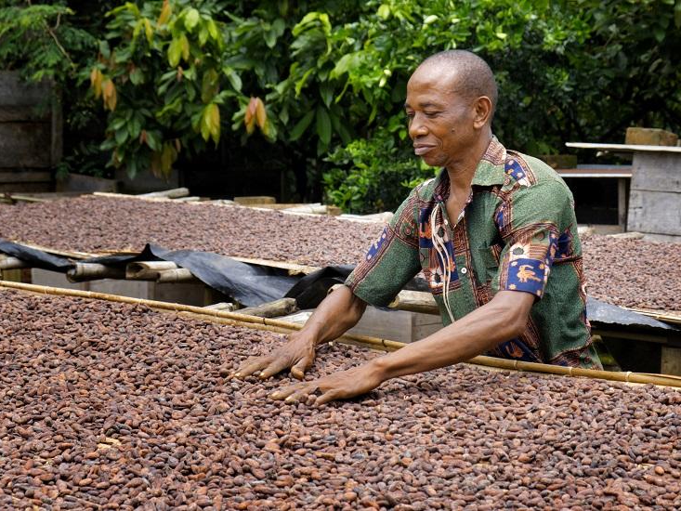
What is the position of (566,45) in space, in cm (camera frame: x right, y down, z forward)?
(156, -144, 715)

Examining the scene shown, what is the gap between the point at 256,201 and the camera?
6886 mm

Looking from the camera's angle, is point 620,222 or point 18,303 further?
point 620,222

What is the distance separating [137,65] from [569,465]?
272 inches

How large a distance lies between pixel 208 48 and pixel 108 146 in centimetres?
115

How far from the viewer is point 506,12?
6.70m

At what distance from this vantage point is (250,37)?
8077mm

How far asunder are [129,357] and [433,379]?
32.1 inches

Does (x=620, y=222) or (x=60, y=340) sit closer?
(x=60, y=340)

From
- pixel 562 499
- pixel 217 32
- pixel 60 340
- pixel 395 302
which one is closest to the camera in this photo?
pixel 562 499

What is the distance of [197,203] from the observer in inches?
256

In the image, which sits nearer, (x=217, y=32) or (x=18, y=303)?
(x=18, y=303)

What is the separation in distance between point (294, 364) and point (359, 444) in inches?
20.1

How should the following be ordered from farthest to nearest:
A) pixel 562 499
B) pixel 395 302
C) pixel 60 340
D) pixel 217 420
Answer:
pixel 395 302 > pixel 60 340 > pixel 217 420 > pixel 562 499

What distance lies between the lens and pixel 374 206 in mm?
7309

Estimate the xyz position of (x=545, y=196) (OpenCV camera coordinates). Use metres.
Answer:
(0.47, -0.13, 2.37)

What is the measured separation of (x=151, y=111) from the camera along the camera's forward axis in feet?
27.9

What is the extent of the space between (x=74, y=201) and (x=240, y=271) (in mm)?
2597

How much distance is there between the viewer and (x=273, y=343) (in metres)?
2.77

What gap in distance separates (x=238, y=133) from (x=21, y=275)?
4253mm

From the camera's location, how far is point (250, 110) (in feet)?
24.8

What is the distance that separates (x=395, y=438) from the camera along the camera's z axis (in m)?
2.09

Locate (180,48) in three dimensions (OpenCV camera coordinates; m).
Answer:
(-1.17, -1.52, 7.61)
